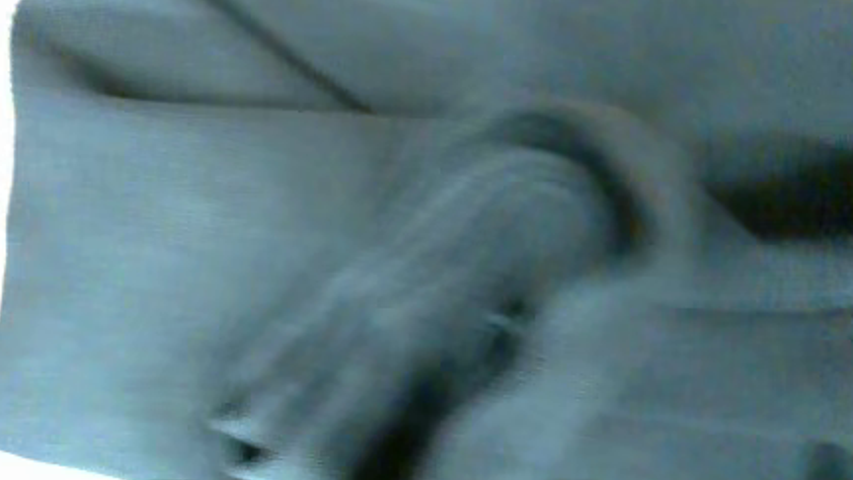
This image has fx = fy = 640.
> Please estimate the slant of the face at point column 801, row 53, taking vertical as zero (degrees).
86
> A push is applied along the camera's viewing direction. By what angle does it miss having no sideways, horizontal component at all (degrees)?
21
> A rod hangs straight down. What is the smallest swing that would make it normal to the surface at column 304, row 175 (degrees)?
32
